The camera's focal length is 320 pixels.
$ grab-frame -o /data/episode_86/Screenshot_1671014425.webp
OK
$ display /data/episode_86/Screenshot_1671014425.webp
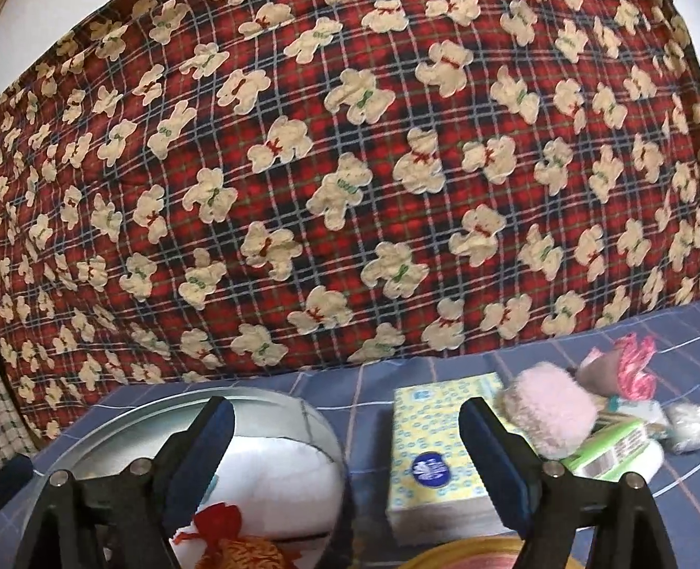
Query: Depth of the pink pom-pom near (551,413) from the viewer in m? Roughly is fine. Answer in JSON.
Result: {"estimate_m": 0.16}
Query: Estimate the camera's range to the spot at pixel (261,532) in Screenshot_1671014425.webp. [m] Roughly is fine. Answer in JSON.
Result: {"estimate_m": 0.15}
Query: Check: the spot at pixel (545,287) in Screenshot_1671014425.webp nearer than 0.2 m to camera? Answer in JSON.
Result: {"estimate": false}
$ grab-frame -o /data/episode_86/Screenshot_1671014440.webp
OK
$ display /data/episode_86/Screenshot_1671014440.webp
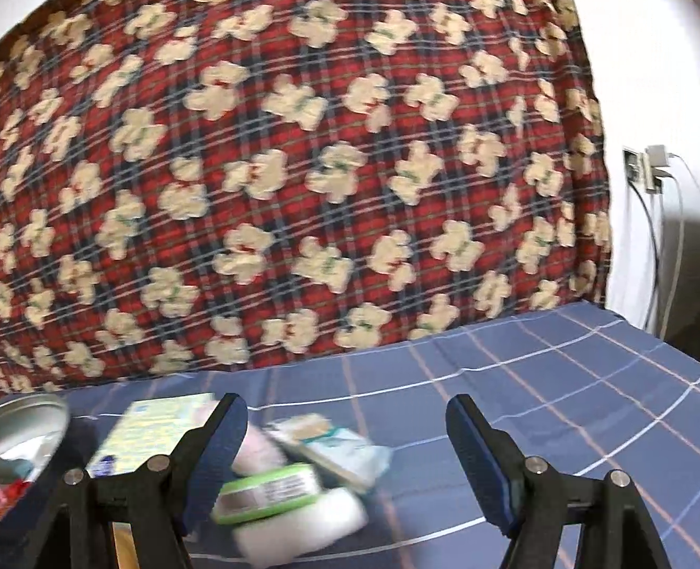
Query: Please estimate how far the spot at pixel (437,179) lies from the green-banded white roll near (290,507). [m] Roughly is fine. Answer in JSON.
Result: {"estimate_m": 0.40}
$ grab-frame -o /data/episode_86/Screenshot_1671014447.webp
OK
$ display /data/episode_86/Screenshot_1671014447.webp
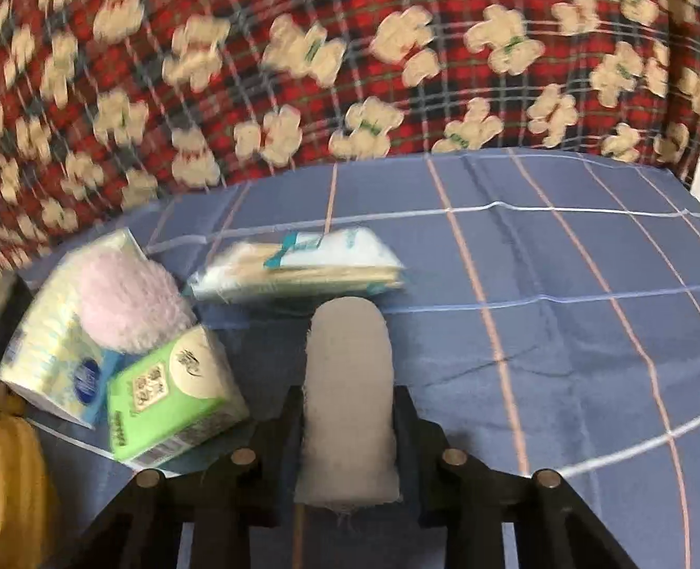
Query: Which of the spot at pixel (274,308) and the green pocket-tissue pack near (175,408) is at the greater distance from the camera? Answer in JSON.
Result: {"estimate": "spot at pixel (274,308)"}
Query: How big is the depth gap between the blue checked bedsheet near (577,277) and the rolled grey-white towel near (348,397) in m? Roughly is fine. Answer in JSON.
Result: {"estimate_m": 0.06}
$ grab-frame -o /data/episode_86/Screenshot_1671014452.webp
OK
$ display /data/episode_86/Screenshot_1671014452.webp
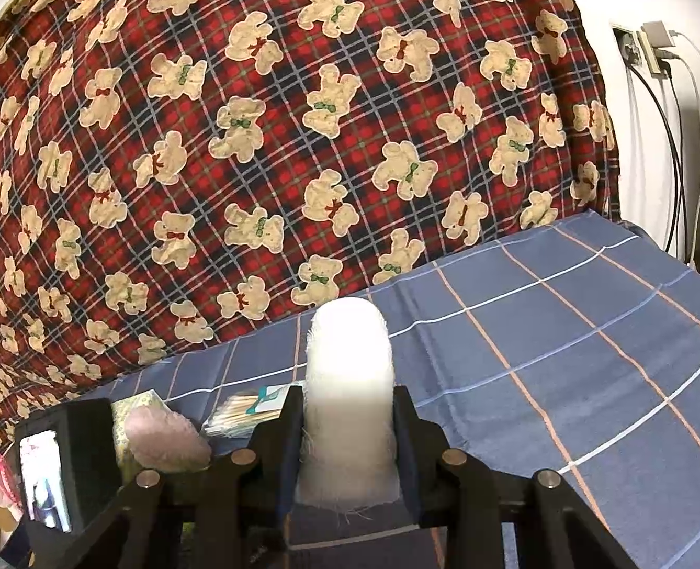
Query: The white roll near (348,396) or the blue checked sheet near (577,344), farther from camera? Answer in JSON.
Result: {"estimate": "blue checked sheet"}
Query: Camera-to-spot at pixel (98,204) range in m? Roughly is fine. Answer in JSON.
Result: {"estimate_m": 0.30}
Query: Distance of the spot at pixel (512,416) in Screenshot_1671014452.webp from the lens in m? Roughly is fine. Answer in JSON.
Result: {"estimate_m": 0.18}
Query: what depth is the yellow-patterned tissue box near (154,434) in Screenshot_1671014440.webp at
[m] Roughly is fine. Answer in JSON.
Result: {"estimate_m": 0.19}
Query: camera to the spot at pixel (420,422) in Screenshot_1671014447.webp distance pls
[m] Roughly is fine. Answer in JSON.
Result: {"estimate_m": 0.09}
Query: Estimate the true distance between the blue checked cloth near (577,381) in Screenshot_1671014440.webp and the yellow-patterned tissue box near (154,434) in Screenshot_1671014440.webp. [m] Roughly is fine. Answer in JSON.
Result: {"estimate_m": 0.41}
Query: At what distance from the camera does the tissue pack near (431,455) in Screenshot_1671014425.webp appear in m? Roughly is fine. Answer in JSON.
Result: {"estimate_m": 0.17}
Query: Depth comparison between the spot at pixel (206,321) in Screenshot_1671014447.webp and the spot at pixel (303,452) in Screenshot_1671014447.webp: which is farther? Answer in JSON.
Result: {"estimate": "spot at pixel (206,321) in Screenshot_1671014447.webp"}
